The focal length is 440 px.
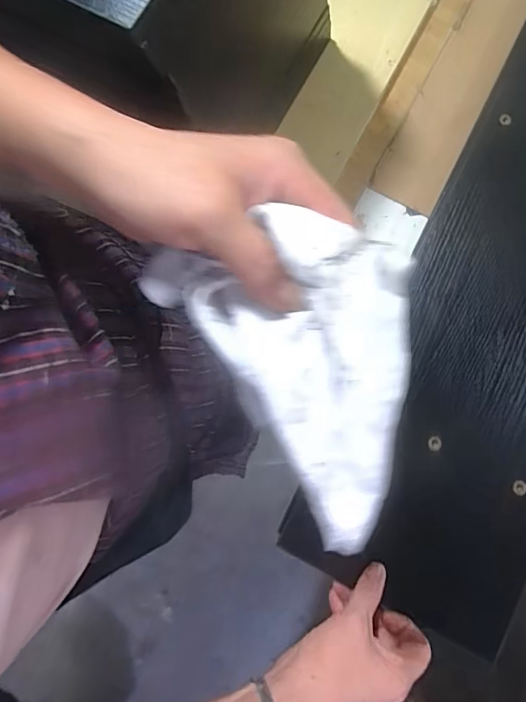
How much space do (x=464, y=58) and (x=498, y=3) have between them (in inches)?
3.37

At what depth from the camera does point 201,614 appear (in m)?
1.41

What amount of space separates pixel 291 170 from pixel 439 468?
339 millimetres

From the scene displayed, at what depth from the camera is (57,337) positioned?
247 mm

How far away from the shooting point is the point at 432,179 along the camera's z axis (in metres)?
0.42

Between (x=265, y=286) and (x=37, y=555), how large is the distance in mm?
149

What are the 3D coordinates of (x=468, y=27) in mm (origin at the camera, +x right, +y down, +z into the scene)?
(236, -372, 418)

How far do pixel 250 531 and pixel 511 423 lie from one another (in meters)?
1.08

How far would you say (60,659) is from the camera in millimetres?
1365

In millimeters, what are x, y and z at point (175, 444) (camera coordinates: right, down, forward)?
(-69, 76, 444)

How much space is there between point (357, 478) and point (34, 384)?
15.0 cm

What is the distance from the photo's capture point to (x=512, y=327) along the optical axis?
0.40 meters

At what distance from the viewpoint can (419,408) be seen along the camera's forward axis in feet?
1.37

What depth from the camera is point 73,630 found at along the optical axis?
1386 mm

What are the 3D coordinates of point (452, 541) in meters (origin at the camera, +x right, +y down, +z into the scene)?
(0.184, 0.168, 0.418)

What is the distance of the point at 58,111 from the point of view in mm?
198

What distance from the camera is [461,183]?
0.40m
